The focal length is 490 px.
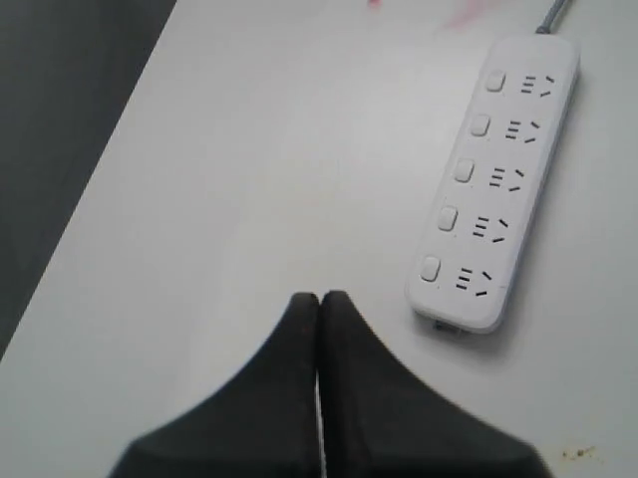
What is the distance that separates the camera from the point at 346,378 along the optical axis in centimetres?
7.7

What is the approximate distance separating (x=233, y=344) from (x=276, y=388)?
393 millimetres

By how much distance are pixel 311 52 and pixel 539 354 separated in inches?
14.83

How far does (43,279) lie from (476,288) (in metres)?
0.487

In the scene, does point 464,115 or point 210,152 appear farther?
point 210,152

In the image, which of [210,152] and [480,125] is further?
[210,152]

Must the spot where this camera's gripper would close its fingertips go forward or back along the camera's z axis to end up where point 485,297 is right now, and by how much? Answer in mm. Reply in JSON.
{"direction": "forward", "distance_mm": 231}

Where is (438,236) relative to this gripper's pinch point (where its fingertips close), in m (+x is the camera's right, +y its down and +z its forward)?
(0.092, -0.017, 0.262)

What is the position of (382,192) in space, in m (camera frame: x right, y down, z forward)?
(0.059, -0.022, 0.446)

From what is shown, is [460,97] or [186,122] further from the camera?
[186,122]

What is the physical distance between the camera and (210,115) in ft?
1.865

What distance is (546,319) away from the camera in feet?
1.167

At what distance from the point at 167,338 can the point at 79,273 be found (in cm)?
15.6

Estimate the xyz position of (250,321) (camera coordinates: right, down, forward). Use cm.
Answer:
(-6.1, 9.6, 45.1)

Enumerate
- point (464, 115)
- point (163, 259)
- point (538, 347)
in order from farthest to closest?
point (163, 259) > point (464, 115) > point (538, 347)

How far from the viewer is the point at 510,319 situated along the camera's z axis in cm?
36.5

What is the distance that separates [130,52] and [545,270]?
838mm

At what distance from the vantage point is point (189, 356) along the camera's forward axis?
0.463 metres

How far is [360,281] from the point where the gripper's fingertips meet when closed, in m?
0.306

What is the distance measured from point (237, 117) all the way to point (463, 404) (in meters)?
0.370

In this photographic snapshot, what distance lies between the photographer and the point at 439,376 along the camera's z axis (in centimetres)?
36.9

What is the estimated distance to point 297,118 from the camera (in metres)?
0.517

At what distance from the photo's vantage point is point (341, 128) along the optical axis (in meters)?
0.489

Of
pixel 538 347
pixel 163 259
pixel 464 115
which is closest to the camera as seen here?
pixel 538 347

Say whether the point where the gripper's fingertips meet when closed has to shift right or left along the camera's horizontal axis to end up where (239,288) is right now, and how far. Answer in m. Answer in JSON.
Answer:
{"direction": "left", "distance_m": 0.076}

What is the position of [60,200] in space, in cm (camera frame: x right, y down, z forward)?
(-44.0, -2.8, 84.8)

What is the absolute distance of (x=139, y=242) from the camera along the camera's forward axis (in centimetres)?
54.0
